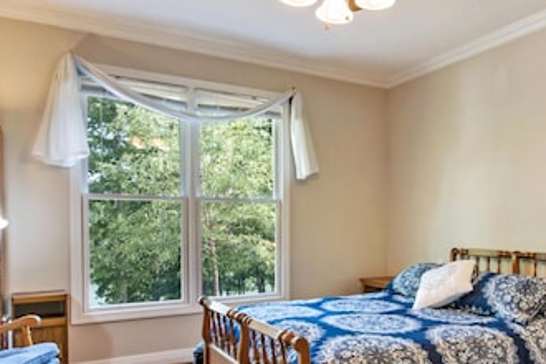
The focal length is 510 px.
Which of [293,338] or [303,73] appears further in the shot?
[303,73]

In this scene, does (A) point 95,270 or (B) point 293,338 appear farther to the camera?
(A) point 95,270

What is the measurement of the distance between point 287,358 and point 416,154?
3.25m

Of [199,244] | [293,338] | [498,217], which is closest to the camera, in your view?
[293,338]

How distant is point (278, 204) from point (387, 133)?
1497 mm

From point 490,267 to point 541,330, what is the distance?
130 centimetres

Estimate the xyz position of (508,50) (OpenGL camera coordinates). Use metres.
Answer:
(1.91, 1.07, -4.00)

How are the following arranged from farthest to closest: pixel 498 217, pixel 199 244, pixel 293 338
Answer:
pixel 199 244
pixel 498 217
pixel 293 338

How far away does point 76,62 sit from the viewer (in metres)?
4.39

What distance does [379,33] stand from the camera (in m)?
4.27

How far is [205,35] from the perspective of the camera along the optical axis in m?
4.62

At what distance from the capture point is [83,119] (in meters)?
4.39

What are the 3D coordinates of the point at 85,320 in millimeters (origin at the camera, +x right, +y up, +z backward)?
(-1447, -1115, -4310)

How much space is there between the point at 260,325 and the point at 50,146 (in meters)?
2.45

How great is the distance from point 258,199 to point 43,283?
1.85 metres

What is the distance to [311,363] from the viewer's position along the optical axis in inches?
86.4

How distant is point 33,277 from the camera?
4216 millimetres

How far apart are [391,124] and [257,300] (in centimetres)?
233

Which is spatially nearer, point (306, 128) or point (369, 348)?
point (369, 348)

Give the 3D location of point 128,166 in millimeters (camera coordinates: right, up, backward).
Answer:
(-1153, 104, -4614)

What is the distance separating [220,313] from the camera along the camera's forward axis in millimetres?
3204

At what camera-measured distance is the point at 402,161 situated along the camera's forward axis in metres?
5.26

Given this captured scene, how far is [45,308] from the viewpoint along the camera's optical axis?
13.6ft
